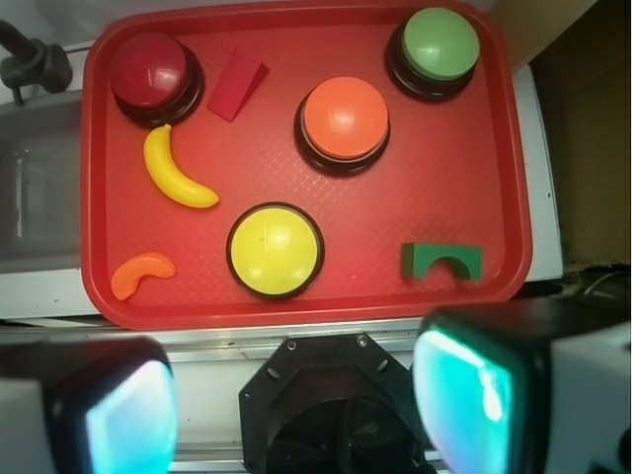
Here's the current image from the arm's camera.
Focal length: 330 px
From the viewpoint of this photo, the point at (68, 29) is 29 cm away.
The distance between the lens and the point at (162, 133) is 29 cm.
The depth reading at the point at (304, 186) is 30 cm.
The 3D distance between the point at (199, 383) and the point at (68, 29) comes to 36 cm.
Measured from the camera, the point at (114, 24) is 29 cm away.
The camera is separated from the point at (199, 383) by 29 cm.
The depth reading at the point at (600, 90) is 26 cm.
